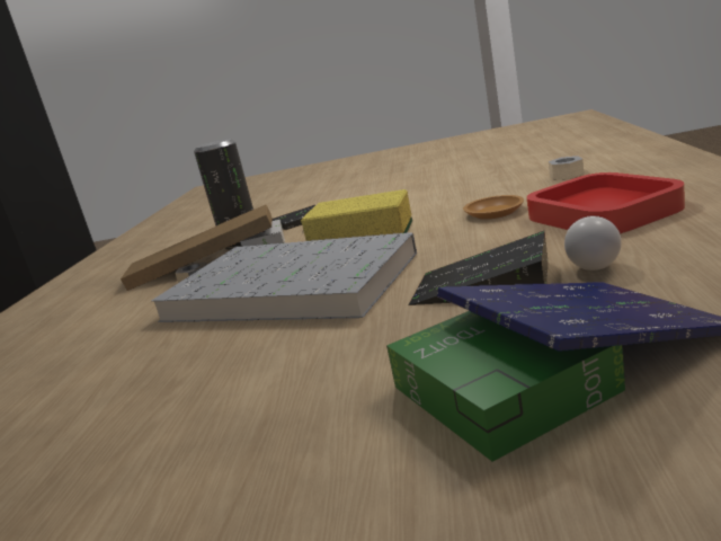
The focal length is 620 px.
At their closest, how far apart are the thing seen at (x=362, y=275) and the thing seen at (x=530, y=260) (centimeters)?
2.5 centimeters
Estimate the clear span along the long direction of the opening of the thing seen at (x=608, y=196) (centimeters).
11.0 centimeters
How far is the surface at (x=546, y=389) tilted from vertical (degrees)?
0°
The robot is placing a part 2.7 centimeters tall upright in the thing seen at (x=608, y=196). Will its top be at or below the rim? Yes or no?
No
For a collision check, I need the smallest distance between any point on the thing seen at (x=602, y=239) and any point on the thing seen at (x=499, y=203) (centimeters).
16.4 centimeters
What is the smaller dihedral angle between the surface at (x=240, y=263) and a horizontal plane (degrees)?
0°
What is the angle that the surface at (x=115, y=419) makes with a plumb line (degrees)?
90°
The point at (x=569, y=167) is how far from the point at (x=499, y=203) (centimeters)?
12.2 centimeters
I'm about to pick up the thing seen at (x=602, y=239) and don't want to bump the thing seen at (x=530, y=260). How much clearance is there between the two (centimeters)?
1.5 centimeters
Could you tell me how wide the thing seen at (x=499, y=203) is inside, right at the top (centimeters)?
5.9 centimeters
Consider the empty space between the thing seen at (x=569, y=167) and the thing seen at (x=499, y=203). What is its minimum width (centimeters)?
10.2 centimeters
